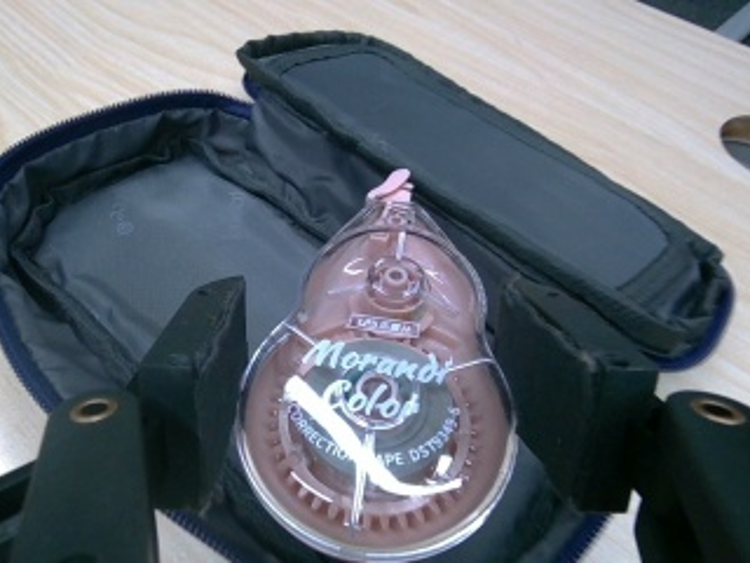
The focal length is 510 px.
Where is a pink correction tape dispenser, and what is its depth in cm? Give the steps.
Location: (378, 442)
Edges: (291, 315), (512, 457)
Size in pixels = sqrt((512 - 291)**2 + (457 - 315)**2) = 263 px
True size ~ 4.5 cm
Depth = focal length * true size / size in pixels = 510 * 4.5 / 263 = 8.7 cm
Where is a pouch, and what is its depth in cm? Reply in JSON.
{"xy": [188, 188], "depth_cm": 23.0}
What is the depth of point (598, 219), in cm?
19.3
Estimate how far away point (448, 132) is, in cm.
22.5
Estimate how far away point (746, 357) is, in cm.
20.1
